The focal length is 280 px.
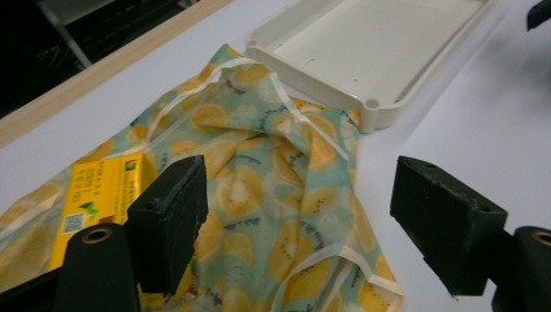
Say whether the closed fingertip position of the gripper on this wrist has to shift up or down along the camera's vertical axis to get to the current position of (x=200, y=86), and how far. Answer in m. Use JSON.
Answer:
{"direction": "up", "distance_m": 0.072}

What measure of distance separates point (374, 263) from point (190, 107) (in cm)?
22.0

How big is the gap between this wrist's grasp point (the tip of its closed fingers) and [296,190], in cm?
11.1

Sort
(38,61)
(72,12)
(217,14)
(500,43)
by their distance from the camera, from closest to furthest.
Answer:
(500,43) → (217,14) → (38,61) → (72,12)

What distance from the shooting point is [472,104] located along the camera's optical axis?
302mm

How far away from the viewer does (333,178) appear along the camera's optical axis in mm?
207

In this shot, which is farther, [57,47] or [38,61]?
[57,47]

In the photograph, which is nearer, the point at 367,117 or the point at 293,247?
the point at 293,247

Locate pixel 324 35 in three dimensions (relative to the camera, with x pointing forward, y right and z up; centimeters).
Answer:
(39.2, 6.8, 16.8)

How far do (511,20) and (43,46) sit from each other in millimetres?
1985

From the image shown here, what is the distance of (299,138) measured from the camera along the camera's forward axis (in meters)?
0.227

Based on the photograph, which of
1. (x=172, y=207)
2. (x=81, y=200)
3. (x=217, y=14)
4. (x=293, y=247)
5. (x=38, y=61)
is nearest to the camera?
(x=172, y=207)

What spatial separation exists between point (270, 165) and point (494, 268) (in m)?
0.174

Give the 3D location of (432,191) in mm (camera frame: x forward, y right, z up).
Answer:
(80, 45, -10)

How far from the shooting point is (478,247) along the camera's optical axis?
0.068 m

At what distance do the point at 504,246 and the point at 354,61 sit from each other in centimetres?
32.4

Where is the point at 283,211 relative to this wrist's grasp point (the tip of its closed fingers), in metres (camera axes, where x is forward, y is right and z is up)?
(0.090, -0.004, -0.032)

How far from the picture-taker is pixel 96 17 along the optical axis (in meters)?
1.787

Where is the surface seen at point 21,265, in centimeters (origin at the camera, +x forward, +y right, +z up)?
(19.7, -17.8, -7.7)

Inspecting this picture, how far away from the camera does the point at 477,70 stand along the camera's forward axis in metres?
0.330

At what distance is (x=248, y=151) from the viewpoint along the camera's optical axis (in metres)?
0.243

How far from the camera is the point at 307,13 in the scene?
16.07 inches

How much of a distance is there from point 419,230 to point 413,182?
0.015m

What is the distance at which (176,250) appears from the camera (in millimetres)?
74

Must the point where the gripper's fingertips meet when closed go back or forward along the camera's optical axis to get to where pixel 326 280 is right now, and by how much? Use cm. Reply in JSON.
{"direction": "forward", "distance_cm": 5.1}

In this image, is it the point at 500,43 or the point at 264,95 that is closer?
the point at 264,95

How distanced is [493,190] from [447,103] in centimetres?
10.6
